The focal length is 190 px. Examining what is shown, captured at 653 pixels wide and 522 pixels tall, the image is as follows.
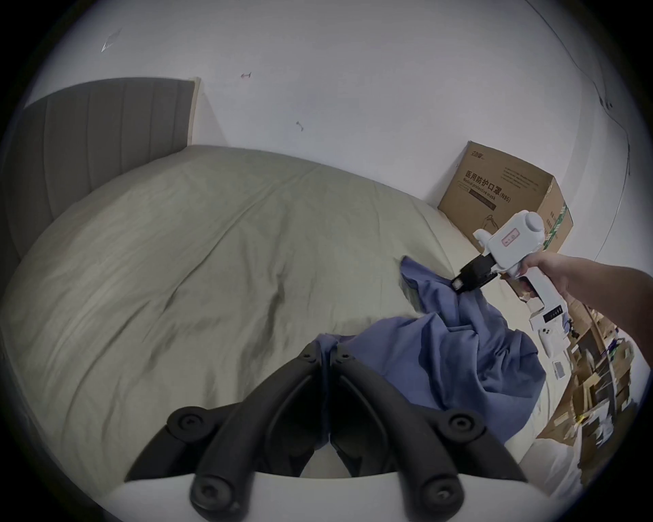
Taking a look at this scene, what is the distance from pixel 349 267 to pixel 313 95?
2.918ft

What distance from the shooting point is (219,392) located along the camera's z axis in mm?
124

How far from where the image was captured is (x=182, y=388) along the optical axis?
0.368ft

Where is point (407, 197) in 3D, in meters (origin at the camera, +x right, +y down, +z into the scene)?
(0.421, -0.339, 0.920)

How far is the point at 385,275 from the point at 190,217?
36.0cm

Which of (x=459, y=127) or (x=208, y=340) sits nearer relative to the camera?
(x=208, y=340)

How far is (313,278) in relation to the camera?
0.266 metres

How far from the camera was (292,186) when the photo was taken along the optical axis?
0.522m

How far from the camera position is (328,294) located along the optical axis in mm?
251

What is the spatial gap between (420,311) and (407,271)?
8.7cm

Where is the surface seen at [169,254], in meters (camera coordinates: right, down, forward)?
(-0.221, -0.010, 0.212)

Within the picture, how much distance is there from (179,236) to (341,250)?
274 mm

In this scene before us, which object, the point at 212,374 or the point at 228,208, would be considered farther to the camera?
the point at 228,208

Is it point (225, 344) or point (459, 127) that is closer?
point (225, 344)

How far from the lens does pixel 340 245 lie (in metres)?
0.347

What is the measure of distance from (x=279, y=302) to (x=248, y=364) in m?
0.082

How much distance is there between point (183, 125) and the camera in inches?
23.82

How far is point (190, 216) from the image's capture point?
0.940 ft

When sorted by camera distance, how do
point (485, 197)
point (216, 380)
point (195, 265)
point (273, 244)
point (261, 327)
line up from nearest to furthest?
point (216, 380)
point (261, 327)
point (195, 265)
point (273, 244)
point (485, 197)

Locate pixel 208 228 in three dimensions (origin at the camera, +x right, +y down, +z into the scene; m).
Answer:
(-0.196, -0.056, 0.279)

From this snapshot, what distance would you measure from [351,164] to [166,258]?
0.949 m

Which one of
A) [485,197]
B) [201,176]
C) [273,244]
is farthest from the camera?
[485,197]

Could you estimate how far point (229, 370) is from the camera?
5.63 inches
